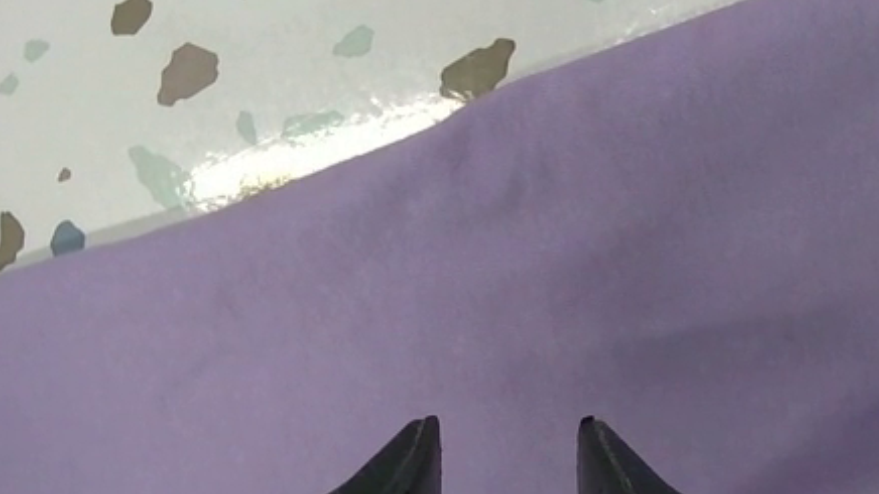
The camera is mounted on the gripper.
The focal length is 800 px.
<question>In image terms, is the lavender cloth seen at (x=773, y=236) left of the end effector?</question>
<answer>no</answer>
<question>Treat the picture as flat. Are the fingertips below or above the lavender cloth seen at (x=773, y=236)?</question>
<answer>below</answer>
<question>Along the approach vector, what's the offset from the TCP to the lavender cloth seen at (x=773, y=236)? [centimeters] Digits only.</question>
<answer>4.3</answer>
